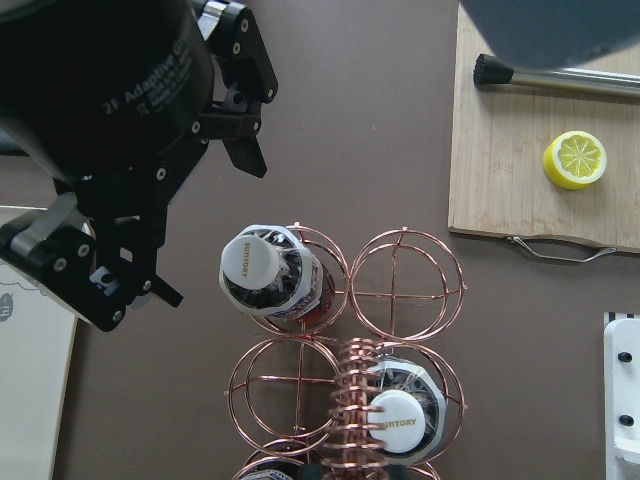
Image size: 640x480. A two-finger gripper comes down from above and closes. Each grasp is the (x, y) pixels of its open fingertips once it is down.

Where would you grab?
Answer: [[225, 228], [308, 317]]

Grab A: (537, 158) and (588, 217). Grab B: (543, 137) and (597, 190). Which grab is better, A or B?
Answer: B

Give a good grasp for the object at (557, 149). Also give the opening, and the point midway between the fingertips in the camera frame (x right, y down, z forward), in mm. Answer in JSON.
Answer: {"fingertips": [[544, 136], [596, 192]], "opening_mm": 81, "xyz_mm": [270, -85, 503]}

